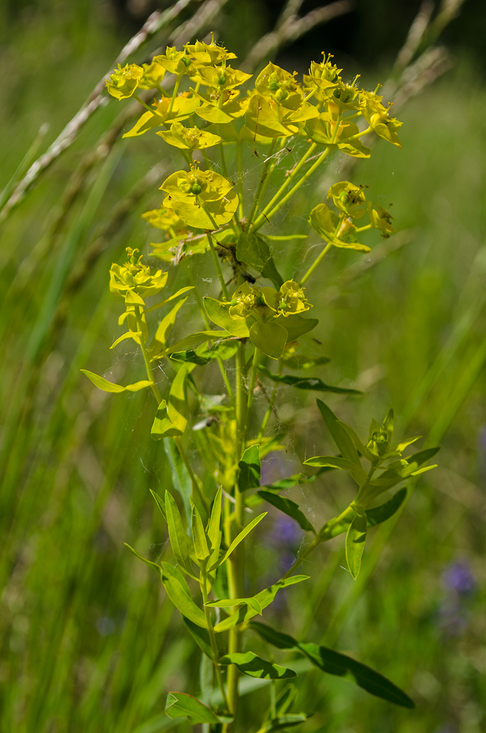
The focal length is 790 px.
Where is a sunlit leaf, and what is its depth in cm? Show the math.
Pixel: (257, 666)
Edge pixels: (221, 657), (295, 676)
Size in the image = sqrt((295 - 221)^2 + (676 - 657)^2) = 76 px
True size ≈ 2.2 cm
Depth = focal length * true size / size in the image = 790 * 2.2 / 76 = 22.9 cm
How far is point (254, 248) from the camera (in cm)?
22.0
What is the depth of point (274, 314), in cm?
21.8
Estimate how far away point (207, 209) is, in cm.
21.1
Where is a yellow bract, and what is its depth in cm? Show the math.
Pixel: (200, 198)
Edge pixels: (163, 183), (235, 210)
Size in the image = sqrt((235 - 163)^2 + (210 - 183)^2) = 77 px
True size ≈ 2.1 cm
Depth = focal length * true size / size in the image = 790 * 2.1 / 77 = 21.5 cm
